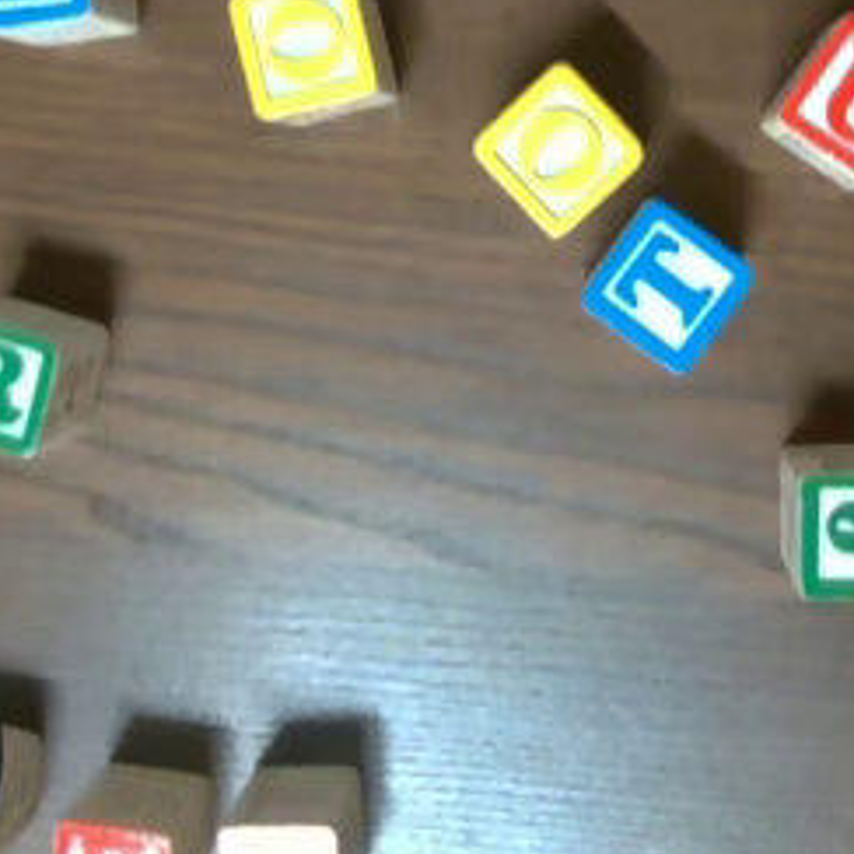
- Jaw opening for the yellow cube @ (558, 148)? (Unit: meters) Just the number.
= 0.031
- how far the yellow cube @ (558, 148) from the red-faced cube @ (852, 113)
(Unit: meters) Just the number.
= 0.067
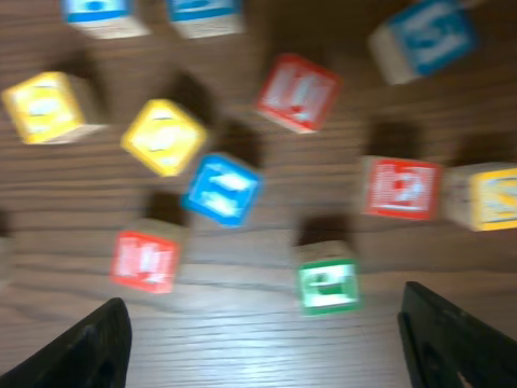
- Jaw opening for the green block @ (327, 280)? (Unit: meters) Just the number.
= 0.030
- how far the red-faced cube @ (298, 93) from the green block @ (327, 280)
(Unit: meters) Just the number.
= 0.097
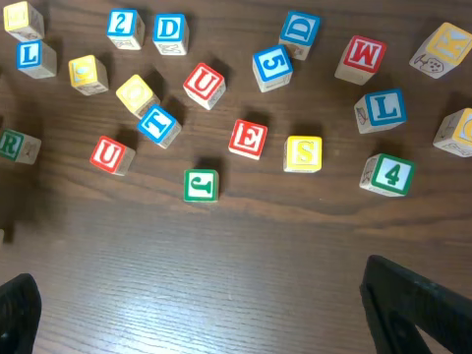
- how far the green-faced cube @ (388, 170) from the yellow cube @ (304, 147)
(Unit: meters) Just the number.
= 0.073
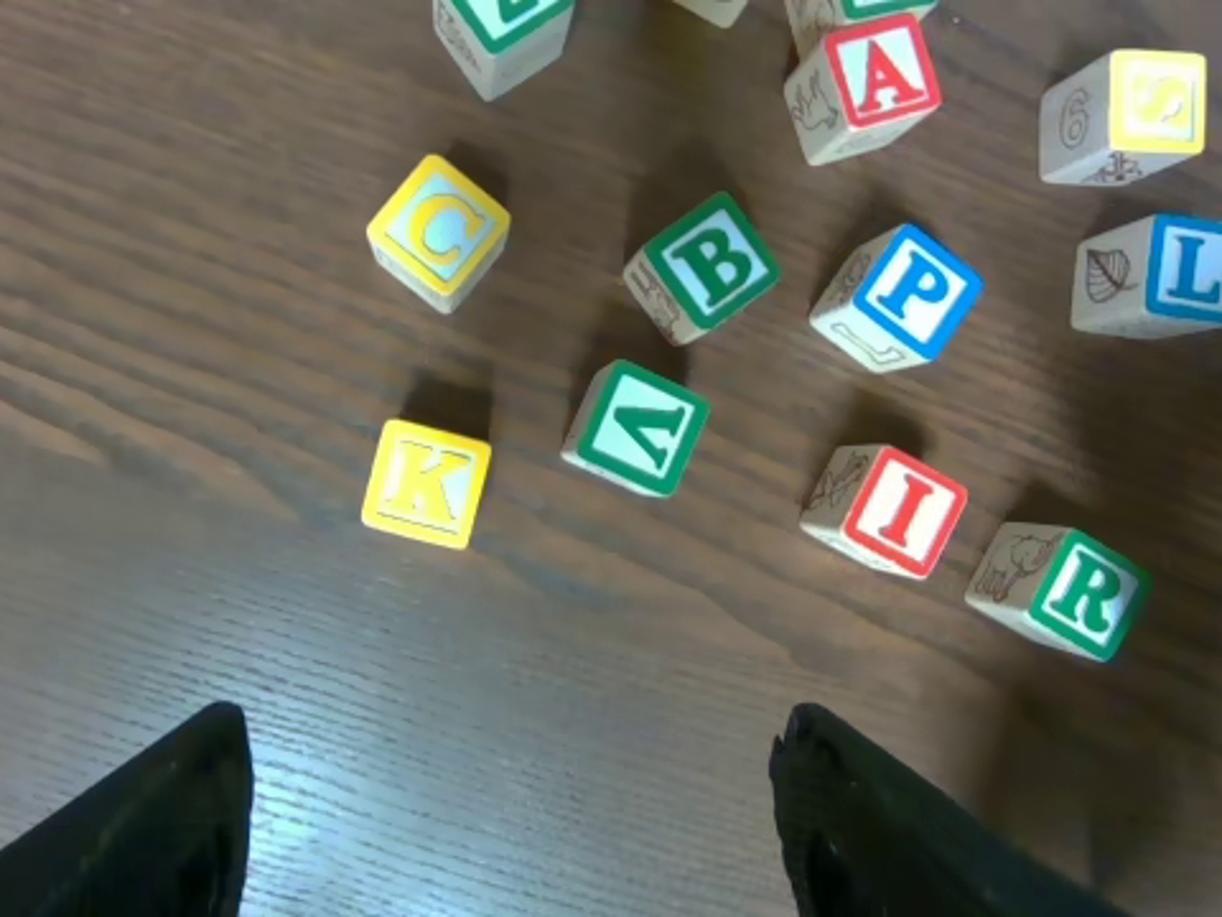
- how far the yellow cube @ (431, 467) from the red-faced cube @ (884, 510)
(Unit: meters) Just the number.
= 0.129
